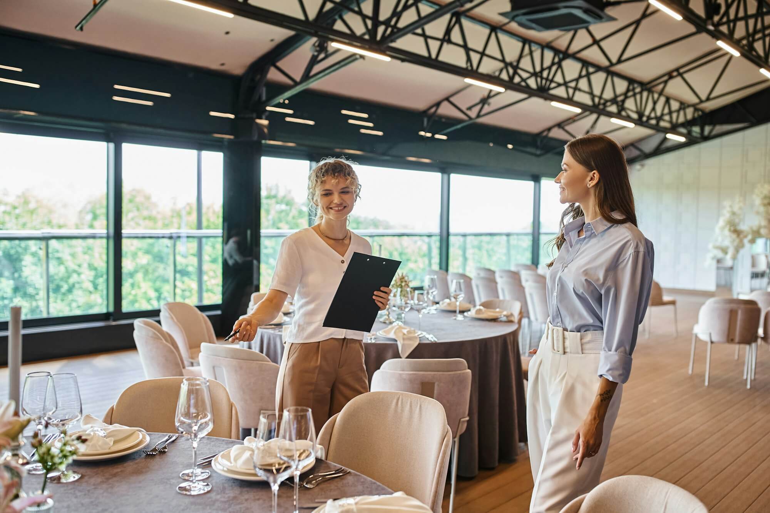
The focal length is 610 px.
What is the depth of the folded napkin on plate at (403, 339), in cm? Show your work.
Edges: (382, 329), (408, 355)
Physical size ≈ 23.1 cm
Size in pixels = √((408 − 382)² + (355 − 329)²) = 37 px
Distance from the camera = focal length × physical size / size in pixels = 610 × 23.1 / 37 = 380.8 cm
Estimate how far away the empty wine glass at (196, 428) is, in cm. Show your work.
Edges: (194, 377), (194, 495)
Physical size ≈ 30.7 cm
Size in pixels = 495 − 377 = 118 px
Distance from the camera = focal length × physical size / size in pixels = 610 × 30.7 / 118 = 158.7 cm
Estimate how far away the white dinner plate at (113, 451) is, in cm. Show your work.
Edges: (73, 460), (146, 433)
Physical size ≈ 23.4 cm
Size in pixels = √((146 − 73)² + (460 − 433)²) = 78 px
Distance from the camera = focal length × physical size / size in pixels = 610 × 23.4 / 78 = 183.0 cm
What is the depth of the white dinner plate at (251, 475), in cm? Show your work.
Edges: (211, 461), (305, 472)
Physical size ≈ 26.2 cm
Size in pixels = √((305 − 211)² + (472 − 461)²) = 95 px
Distance from the camera = focal length × physical size / size in pixels = 610 × 26.2 / 95 = 168.2 cm
